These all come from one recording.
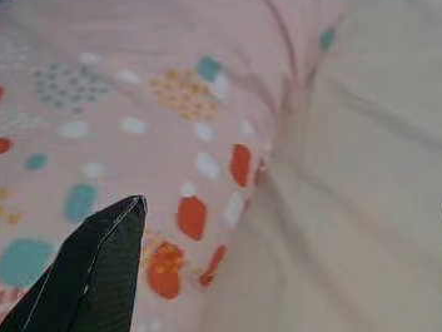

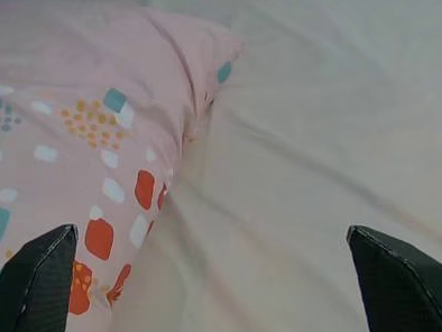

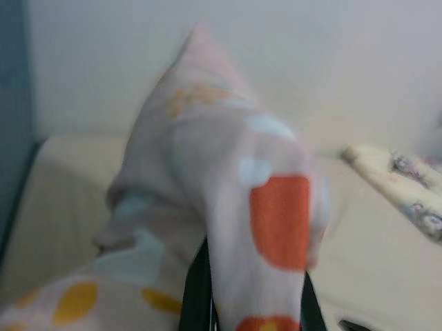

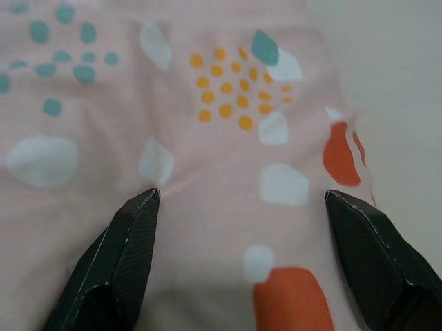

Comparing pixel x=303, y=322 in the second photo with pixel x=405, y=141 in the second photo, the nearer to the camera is pixel x=303, y=322 in the second photo.
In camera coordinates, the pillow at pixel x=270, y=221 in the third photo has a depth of 3 inches.
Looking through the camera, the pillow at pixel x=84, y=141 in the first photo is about 14 inches away.
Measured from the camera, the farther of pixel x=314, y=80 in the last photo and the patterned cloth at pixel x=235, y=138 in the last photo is pixel x=314, y=80 in the last photo.
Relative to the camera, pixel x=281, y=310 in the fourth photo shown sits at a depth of 3 inches.
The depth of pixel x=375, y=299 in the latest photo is 3 inches.
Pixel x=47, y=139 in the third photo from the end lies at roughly 14 inches from the camera.
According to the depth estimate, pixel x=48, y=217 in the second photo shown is 12 inches from the camera.
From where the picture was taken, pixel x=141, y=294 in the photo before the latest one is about 4 inches away.
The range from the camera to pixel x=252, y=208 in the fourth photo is 4 inches.
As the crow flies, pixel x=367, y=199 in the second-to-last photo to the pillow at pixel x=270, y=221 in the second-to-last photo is 39 inches.
